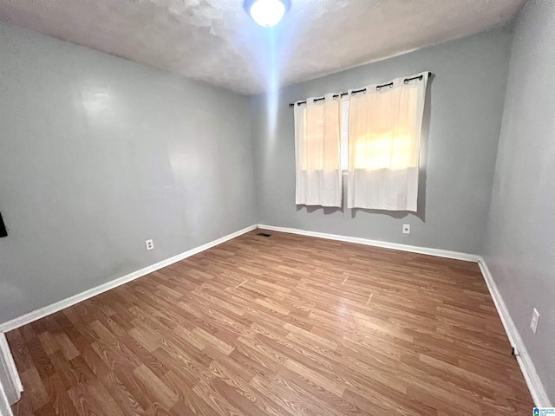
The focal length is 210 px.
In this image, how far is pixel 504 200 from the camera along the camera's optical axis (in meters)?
1.79

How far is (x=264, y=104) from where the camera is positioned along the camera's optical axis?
3559 millimetres

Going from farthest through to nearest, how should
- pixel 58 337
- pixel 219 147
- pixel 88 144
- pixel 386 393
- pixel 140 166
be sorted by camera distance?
pixel 219 147
pixel 140 166
pixel 88 144
pixel 58 337
pixel 386 393

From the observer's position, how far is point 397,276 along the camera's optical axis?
2.19m

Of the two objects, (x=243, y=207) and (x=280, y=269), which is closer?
(x=280, y=269)

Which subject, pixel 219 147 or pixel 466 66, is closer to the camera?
pixel 466 66

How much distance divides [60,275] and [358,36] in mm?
3512

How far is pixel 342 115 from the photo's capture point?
2850 mm

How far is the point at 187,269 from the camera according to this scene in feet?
8.47

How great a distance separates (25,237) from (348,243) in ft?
11.1

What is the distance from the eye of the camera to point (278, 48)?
84.5 inches

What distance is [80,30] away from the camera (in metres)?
1.74

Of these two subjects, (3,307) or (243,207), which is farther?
(243,207)

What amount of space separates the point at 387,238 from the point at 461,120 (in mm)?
1543

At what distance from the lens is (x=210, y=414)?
3.47ft

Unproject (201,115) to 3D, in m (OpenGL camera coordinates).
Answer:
(-1.06, 1.29, -2.99)

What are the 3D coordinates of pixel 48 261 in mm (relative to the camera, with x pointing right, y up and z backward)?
(-2011, -468, -1879)

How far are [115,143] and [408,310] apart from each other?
312 cm

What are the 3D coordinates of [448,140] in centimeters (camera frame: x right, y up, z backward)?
(187, 73, -233)

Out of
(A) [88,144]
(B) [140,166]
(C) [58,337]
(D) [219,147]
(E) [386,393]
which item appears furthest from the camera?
(D) [219,147]

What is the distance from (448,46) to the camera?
2.19 meters

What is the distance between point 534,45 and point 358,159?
1.59m

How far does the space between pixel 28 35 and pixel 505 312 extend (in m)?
4.18
